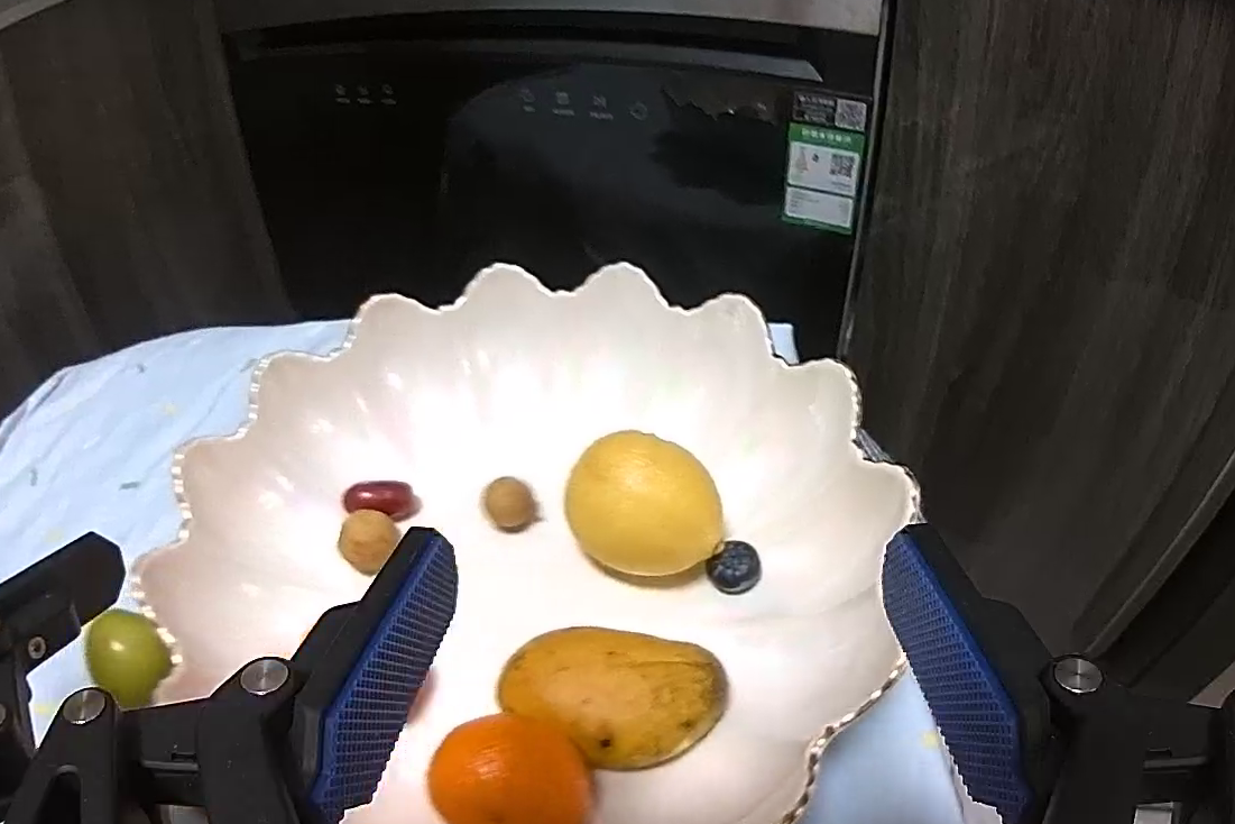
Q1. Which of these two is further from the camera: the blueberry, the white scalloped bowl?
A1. the white scalloped bowl

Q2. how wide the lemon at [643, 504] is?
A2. roughly 5.9 cm

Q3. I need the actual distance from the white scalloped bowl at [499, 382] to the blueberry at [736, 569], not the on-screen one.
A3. roughly 14.9 cm

